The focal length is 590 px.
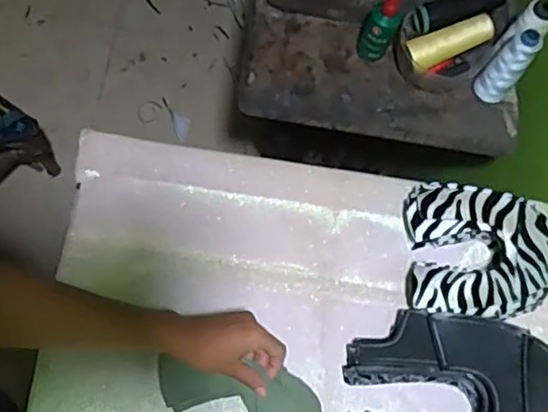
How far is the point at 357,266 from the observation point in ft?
2.447

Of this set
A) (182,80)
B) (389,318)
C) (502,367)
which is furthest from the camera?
(182,80)

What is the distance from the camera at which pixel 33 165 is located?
157.9 centimetres

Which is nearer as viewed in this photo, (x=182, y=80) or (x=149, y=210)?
(x=149, y=210)

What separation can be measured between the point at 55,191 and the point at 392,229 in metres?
1.113

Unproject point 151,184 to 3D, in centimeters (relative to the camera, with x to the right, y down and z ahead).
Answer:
(-15.6, -2.6, 75.1)

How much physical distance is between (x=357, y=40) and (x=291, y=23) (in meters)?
0.100

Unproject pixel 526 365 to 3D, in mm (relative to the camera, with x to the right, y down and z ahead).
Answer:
(263, 167, 633)

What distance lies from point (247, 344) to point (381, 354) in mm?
181

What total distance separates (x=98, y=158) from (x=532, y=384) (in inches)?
22.13

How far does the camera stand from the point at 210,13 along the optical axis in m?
1.916

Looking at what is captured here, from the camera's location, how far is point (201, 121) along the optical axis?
1.709 m

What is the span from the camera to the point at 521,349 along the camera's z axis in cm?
64.1

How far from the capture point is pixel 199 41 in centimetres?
185.2

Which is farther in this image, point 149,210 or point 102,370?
point 149,210

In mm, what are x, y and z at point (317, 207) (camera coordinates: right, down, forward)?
(53, 3, 767)

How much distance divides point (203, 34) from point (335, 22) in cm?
104.4

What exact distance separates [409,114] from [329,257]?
257mm

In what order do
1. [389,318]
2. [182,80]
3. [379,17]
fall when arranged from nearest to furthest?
[389,318] → [379,17] → [182,80]

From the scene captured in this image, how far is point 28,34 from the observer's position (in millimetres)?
1788

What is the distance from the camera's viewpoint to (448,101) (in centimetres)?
88.1

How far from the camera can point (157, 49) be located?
1.818 meters

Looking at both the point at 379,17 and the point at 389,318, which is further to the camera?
the point at 379,17
